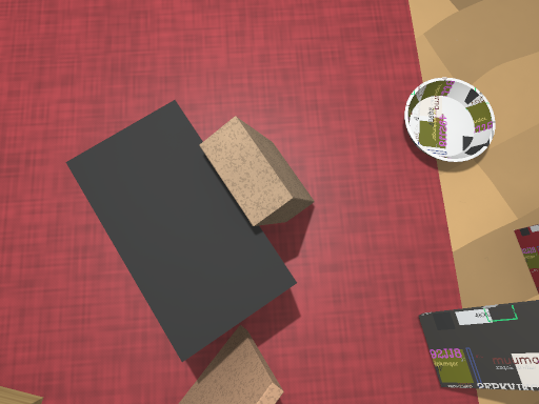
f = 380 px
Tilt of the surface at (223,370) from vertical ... 15 degrees
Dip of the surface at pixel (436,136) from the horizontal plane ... 0 degrees
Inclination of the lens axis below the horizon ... 77 degrees
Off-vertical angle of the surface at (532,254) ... 0 degrees
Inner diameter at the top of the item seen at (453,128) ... 0.07 meters
